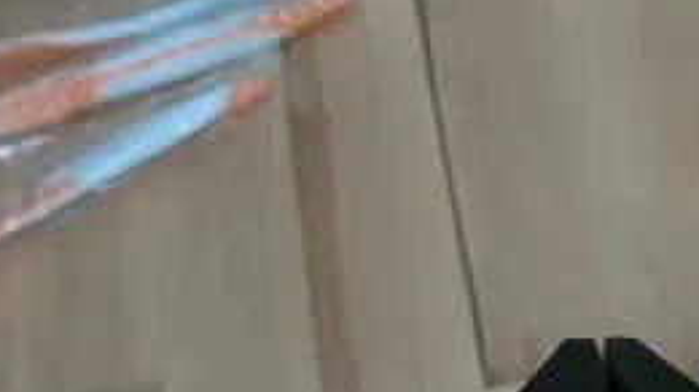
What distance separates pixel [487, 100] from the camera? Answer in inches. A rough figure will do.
10 in.

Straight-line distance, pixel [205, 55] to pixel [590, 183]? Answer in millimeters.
123 mm.

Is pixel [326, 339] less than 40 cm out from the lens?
Yes.

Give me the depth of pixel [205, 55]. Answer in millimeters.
283 mm.

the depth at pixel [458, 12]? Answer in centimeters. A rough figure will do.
27 cm.

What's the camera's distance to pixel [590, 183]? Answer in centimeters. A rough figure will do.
24 cm.

